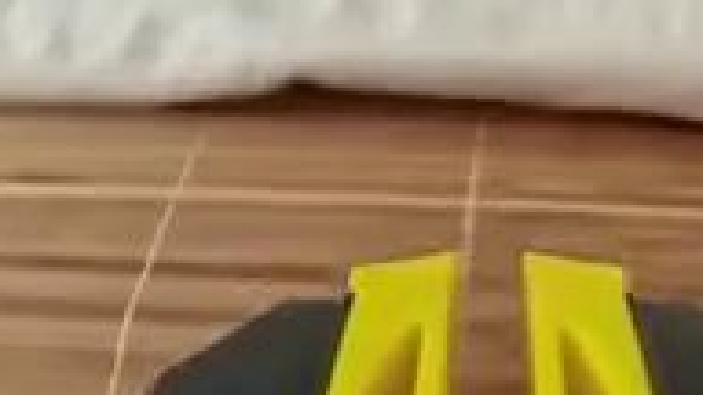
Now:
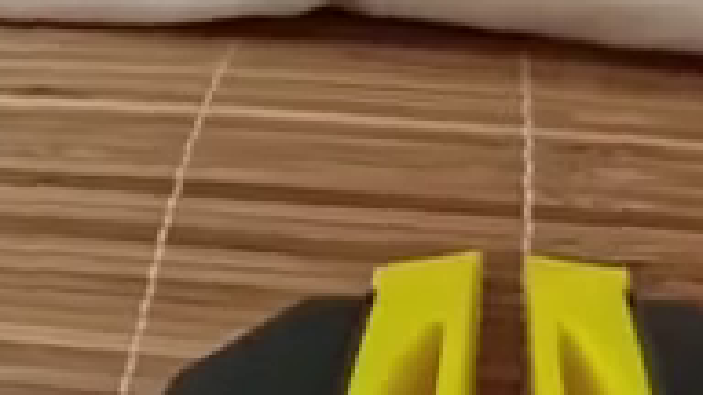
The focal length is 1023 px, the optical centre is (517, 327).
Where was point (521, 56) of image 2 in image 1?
[478, 123]
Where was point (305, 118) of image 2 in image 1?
[267, 201]
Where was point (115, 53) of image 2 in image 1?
[106, 134]
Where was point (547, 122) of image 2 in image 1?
[495, 192]
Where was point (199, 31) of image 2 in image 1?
[182, 110]
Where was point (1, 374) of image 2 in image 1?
out of view
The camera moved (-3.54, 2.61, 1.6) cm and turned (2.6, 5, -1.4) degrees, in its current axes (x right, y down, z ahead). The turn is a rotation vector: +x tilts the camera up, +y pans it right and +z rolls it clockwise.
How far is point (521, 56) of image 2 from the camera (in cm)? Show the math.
Same point in image 1: (478, 123)
Lens distortion: small
Corrected for the turn = (478, 123) rotated by (-2.6, -5, 1.4) degrees = (393, 168)
Parallax in x = 393 − 521 = -128 px
Pixels from centre = 393 − 517 = -124 px
Depth = (focal length × move right − pixels from centre × move ahead) ÷ parallax = (1023 × (-3.54) − (-124) × 1.6) ÷ (-128) = (-3621.42 − (-198.4)) ÷ (-128) = -3423.02 ÷ (-128) = 26.7 cm
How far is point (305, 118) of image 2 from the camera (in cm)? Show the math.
Same point in image 1: (267, 201)
Lens distortion: small
Corrected for the turn = (267, 201) rotated by (-2.6, -5, 1.4) degrees = (174, 238)
Parallax in x = 174 − 305 = -131 px
Pixels from centre = 174 − 517 = -343 px
Depth = (focal length × move right − pixels from centre × move ahead) ÷ parallax = (1023 × (-3.54) − (-343) × 1.6) ÷ (-131) = (-3621.42 − (-548.8)) ÷ (-131) = -3072.62 ÷ (-131) = 23.5 cm
